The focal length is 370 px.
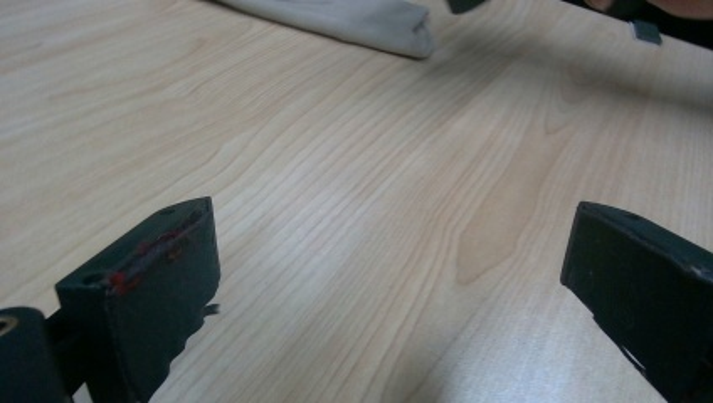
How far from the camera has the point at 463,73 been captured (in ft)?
0.848

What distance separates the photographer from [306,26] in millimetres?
272

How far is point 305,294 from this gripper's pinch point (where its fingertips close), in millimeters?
47

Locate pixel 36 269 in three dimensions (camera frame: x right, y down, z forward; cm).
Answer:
(-11.7, 2.5, 13.2)

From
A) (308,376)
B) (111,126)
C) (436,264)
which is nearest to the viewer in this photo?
(308,376)

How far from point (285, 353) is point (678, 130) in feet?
0.926

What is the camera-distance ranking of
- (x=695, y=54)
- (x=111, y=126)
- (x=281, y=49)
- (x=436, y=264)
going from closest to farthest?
(x=436, y=264), (x=111, y=126), (x=281, y=49), (x=695, y=54)

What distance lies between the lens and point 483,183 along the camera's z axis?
0.615 ft

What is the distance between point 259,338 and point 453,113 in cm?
17.0

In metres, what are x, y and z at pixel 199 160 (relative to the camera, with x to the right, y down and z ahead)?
(-0.076, -0.020, 0.176)

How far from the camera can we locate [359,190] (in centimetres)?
17.5

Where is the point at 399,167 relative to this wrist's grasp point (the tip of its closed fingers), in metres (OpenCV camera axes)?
(0.012, -0.025, 0.075)

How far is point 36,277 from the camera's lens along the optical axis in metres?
0.131

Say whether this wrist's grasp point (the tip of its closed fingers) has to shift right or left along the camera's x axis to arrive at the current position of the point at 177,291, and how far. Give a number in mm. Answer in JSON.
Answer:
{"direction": "left", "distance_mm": 44}

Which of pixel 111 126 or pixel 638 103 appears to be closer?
pixel 111 126

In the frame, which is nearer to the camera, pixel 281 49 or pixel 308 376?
pixel 308 376

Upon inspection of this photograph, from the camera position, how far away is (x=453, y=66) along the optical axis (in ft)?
0.862

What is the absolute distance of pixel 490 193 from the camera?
0.183 meters

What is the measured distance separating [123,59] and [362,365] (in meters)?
0.229

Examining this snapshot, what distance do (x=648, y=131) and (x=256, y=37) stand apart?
0.892 feet

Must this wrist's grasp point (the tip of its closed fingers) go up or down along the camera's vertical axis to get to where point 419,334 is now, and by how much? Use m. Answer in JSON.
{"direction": "down", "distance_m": 0.041}

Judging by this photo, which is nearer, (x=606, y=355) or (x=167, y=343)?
(x=167, y=343)

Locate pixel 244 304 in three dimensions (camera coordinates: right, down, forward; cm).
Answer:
(-4.1, 3.7, 13.3)

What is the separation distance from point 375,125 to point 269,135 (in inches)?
2.35

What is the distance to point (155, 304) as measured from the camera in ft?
0.209

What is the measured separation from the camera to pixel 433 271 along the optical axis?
0.150 meters

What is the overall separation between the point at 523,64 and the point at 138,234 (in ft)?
0.952
